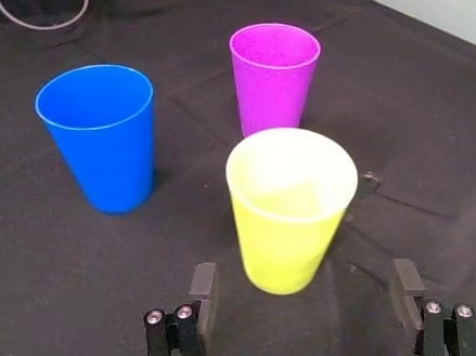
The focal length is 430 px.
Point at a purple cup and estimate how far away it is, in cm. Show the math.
Location: (273, 78)
Endpoints: (235, 82), (313, 71)
Size in pixels = sqrt((313 - 235)^2 + (82 - 71)^2) = 79 px
True size ≈ 5.6 cm
Distance from the camera = focal length * true size / size in pixels = 430 * 5.6 / 79 = 30.5 cm
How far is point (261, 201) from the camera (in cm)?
24.6
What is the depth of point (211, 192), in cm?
30.1
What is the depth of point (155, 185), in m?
0.301
